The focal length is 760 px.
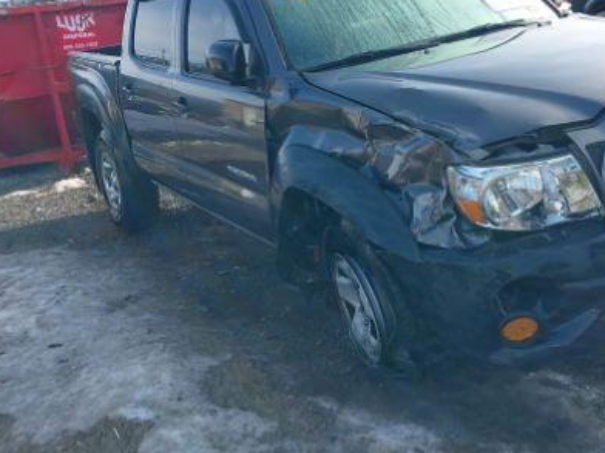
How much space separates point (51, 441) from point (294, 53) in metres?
2.09

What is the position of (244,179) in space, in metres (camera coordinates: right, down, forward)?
(-0.31, -0.25, 4.11)

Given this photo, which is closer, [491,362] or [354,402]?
[491,362]

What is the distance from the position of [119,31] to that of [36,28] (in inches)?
38.8

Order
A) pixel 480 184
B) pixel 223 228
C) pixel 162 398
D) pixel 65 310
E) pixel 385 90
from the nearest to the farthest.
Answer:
pixel 480 184, pixel 385 90, pixel 162 398, pixel 65 310, pixel 223 228

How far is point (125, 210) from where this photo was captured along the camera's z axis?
6.28 metres

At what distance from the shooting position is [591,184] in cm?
257

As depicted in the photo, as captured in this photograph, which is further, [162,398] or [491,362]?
[162,398]

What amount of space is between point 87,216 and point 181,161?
2808 mm

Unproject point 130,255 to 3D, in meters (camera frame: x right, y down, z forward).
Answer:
(-1.33, 0.22, 6.02)

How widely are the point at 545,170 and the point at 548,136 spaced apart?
0.12m

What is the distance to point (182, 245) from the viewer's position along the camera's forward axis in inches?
238

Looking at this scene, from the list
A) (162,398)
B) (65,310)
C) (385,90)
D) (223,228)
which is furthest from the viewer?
(223,228)

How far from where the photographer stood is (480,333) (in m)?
2.62

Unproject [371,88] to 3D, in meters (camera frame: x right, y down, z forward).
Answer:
(0.28, -0.57, 3.11)

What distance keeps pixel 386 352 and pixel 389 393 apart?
12.1 inches

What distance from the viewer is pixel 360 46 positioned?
3.63 meters

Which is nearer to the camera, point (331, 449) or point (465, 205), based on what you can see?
point (465, 205)

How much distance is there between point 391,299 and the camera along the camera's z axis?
119 inches

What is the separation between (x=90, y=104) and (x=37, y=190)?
254 cm

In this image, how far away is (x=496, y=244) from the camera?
101 inches

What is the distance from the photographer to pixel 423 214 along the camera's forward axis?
8.95ft

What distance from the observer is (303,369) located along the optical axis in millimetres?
3774
